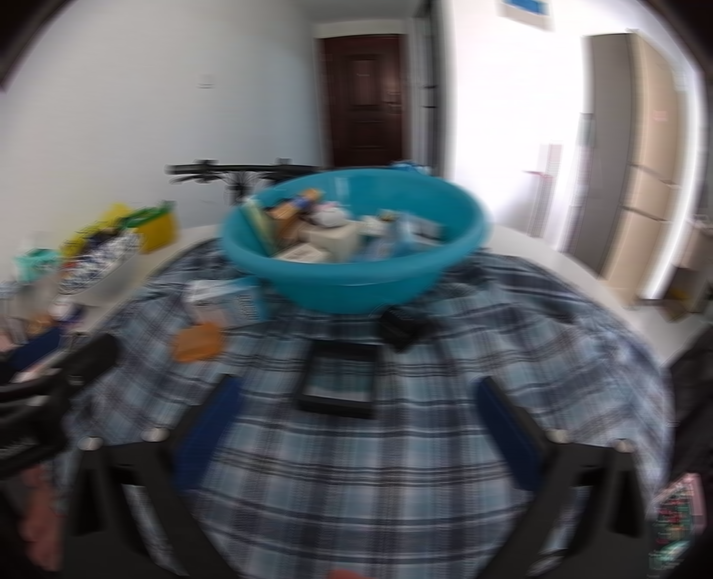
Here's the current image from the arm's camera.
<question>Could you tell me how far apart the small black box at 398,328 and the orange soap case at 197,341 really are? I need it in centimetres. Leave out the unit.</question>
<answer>22.0</answer>
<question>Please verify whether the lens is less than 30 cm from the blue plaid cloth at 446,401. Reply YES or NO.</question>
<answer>YES</answer>
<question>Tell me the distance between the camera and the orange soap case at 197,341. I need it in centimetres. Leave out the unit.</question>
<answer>27.0</answer>
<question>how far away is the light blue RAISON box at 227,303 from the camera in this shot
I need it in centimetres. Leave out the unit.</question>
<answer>28.1</answer>
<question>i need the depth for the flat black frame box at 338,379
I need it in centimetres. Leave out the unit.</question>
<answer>24.7</answer>
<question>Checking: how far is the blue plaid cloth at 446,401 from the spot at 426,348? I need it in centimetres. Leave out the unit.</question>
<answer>6.4</answer>
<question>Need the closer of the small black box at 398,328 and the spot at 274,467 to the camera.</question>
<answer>spot at 274,467</answer>
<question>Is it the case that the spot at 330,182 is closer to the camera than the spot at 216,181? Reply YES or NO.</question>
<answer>YES</answer>
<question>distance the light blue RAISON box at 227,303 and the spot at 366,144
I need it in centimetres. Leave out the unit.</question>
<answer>416.1</answer>
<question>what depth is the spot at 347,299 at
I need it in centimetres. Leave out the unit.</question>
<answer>27.8</answer>
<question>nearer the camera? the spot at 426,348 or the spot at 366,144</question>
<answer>spot at 426,348</answer>
